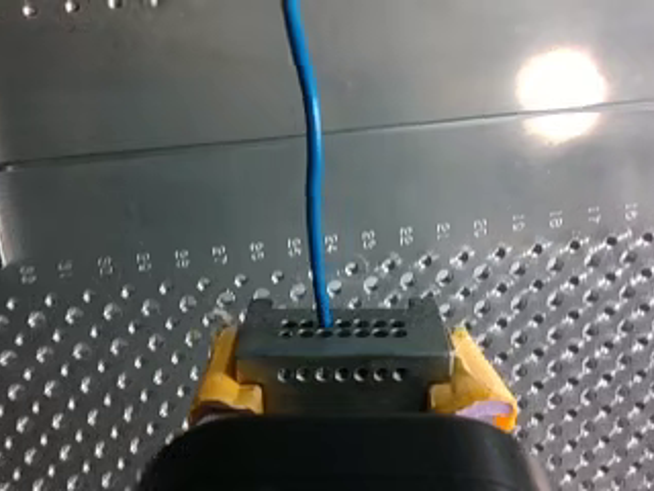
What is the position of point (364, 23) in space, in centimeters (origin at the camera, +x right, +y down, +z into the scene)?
(1.8, -10.7, 30.1)

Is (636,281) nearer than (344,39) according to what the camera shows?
No

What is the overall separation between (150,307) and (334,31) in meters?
0.172

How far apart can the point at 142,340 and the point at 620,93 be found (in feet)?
0.922

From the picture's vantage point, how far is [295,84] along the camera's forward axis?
1.005 feet

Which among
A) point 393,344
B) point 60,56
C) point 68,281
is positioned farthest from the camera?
point 68,281

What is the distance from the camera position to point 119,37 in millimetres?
298

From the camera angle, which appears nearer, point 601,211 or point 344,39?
point 344,39

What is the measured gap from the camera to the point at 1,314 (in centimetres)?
32.9

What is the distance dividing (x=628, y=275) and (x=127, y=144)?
0.899 feet

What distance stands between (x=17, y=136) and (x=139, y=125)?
6.0cm

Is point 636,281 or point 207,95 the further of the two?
point 636,281

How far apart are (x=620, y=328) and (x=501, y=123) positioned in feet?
0.448

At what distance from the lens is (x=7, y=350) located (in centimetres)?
33.4

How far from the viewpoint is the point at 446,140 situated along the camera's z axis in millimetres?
315

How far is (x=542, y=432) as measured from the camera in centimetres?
35.9

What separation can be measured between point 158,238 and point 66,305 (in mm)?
62

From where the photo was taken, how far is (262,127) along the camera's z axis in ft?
1.019

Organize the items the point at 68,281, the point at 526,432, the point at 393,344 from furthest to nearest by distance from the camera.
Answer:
the point at 526,432
the point at 68,281
the point at 393,344

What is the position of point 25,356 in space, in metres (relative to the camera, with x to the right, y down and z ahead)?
(-0.163, 0.061, 0.335)

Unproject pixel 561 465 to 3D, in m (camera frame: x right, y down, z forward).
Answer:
(0.140, 0.131, 0.365)

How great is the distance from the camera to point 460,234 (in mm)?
328

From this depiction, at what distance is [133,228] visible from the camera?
321 millimetres
